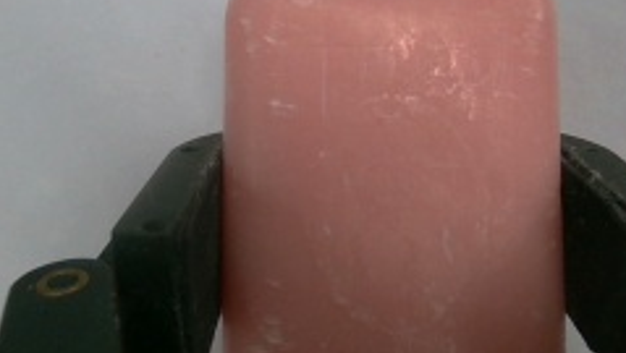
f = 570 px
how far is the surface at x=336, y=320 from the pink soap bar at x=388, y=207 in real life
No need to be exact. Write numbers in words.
two centimetres
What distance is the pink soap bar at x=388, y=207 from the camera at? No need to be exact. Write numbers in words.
eight centimetres
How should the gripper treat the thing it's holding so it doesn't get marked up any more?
Hold it with gentle, even pressure on both sides and avoid dragging it against hard edges.
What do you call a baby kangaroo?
A joey
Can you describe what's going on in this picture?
A smooth block with rounded corners sits between two dark gripper fingers, one on each side. Its surface is a bit shiny and has small pale scuffs. Behind it is a plain, light grey background.
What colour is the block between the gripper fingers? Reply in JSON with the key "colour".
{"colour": "pink"}
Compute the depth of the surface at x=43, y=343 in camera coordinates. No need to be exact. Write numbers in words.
six centimetres
